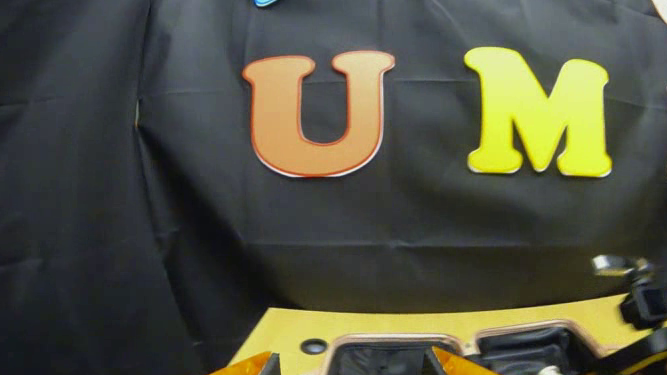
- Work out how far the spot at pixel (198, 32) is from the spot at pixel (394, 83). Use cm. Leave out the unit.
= 45.4
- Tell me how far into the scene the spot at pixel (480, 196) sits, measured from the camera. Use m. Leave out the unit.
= 0.541
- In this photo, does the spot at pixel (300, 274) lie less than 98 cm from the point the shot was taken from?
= yep
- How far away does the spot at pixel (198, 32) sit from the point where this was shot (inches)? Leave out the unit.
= 23.2
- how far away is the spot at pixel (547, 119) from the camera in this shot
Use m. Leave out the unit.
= 0.499
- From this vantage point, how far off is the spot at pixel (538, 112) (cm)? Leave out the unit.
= 50.2
